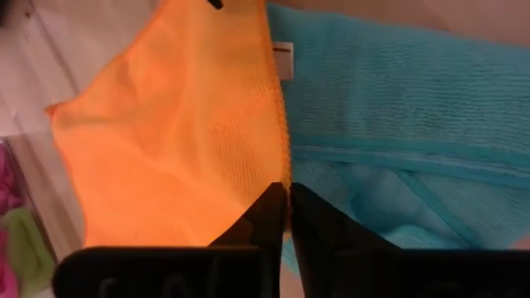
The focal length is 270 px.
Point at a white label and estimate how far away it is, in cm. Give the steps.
Location: (282, 48)
Edges: (283, 42), (283, 79)
Size in the image = 79 − 42 = 37 px
True size ≈ 2.2 cm
Distance = focal length × true size / size in the image = 270 × 2.2 / 37 = 16.1 cm
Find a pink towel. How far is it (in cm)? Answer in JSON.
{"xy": [12, 202], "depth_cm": 35.7}
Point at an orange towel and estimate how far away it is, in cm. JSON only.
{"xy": [170, 135], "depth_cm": 20.8}
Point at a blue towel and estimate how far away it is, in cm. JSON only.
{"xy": [407, 96], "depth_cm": 13.4}
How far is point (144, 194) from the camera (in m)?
0.240
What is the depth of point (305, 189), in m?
0.097
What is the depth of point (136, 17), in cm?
23.9
